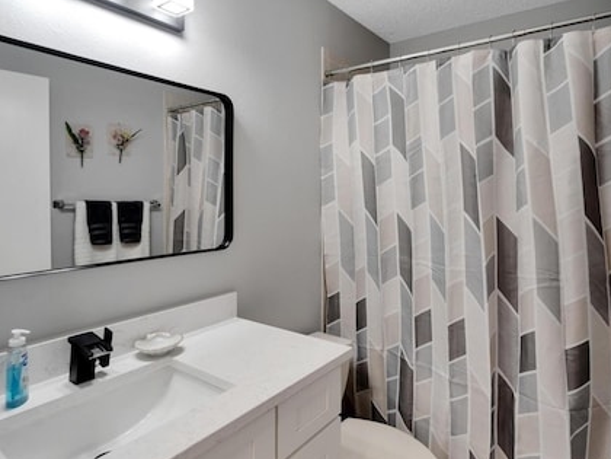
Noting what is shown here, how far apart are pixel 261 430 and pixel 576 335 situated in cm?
114

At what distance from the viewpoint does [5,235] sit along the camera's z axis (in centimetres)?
109

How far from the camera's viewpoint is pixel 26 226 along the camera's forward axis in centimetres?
113

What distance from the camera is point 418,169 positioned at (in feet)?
5.77

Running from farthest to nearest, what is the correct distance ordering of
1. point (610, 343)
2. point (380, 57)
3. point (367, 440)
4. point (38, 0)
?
point (380, 57)
point (367, 440)
point (610, 343)
point (38, 0)

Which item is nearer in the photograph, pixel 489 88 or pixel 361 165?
pixel 489 88

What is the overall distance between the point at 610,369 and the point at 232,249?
1484 mm

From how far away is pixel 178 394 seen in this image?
1227 millimetres

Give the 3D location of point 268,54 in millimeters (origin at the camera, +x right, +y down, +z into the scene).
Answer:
(-158, -785, 1771)

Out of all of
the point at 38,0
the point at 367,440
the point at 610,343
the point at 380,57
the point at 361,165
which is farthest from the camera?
the point at 380,57

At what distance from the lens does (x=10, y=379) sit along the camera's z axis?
1.04m

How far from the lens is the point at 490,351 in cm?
157

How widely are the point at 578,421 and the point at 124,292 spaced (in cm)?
165

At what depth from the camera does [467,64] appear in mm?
1579

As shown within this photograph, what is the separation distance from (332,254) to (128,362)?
1098 mm

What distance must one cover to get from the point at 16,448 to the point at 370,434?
47.8 inches

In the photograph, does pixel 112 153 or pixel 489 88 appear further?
pixel 489 88

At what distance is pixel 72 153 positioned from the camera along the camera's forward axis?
1196mm

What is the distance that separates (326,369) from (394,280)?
81 cm

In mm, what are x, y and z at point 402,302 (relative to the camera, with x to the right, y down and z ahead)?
(465, 341, 1851)

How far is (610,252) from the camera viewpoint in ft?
4.35

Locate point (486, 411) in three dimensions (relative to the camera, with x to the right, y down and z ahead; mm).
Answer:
(745, 739, 1584)
